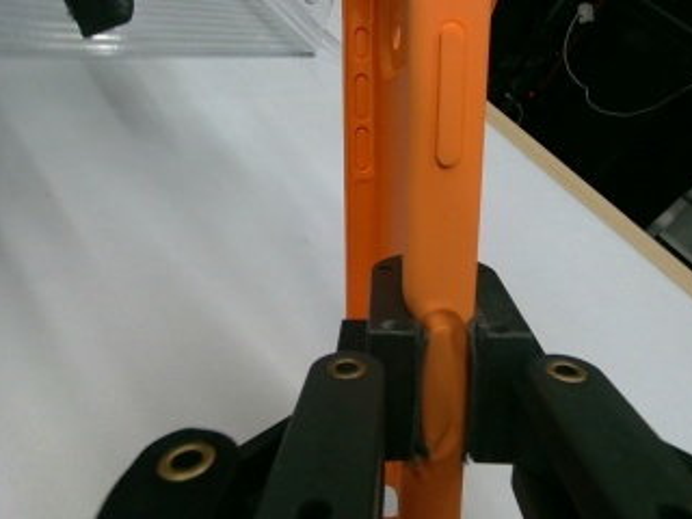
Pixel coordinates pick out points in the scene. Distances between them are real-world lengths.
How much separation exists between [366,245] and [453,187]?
5.8 centimetres

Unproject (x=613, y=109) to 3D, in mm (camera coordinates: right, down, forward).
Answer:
(746, -421, 1251)

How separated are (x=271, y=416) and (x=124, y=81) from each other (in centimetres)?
20.3

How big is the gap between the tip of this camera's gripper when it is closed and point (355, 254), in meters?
0.023

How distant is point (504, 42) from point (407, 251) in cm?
141.9

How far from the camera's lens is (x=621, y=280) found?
0.302 m

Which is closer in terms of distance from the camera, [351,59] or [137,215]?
[351,59]

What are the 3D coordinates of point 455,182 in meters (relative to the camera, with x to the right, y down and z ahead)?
(0.016, -0.011, 0.069)

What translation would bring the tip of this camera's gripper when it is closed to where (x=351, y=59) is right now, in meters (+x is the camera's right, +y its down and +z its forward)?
(-0.016, -0.054, 0.000)

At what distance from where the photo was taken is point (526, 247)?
0.289 m

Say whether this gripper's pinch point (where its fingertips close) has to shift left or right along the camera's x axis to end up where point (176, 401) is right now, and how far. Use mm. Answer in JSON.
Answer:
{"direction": "left", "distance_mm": 73}

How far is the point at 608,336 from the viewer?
257 mm

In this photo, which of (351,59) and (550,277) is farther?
(550,277)

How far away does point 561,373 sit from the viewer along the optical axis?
0.067 m

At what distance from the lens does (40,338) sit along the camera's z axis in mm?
157

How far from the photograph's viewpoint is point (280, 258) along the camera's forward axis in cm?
21.3

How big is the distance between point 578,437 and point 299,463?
0.032m

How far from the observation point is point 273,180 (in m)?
0.248

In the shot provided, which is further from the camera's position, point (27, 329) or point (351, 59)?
point (27, 329)

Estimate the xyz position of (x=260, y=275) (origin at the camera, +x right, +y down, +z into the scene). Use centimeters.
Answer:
(-3.6, 0.7, 20.3)

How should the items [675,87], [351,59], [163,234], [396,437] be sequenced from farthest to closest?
[675,87]
[163,234]
[351,59]
[396,437]

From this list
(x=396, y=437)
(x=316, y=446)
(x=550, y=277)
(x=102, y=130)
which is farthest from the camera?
(x=550, y=277)

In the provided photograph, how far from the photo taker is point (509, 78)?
1.545m

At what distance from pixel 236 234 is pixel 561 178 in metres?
0.337

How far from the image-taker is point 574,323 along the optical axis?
254 millimetres

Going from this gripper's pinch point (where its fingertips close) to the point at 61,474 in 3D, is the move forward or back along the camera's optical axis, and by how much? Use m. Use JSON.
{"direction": "forward", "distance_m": 0.023}

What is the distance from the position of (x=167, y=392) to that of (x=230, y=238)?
0.075 metres
